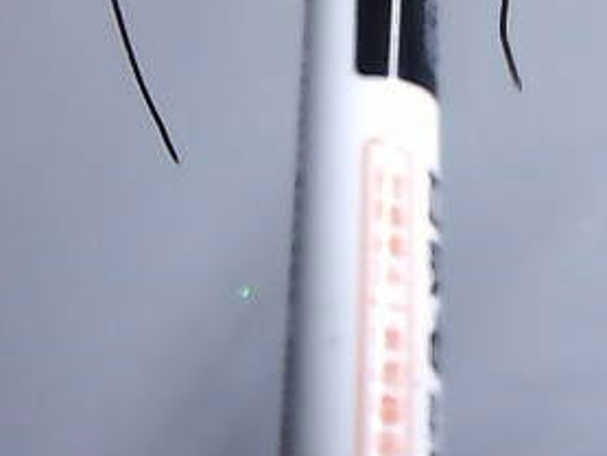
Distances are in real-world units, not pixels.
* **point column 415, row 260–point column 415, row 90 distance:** 0.6 in.
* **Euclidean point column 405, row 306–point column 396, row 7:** 1.1 in.
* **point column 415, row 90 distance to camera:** 3.5 in.
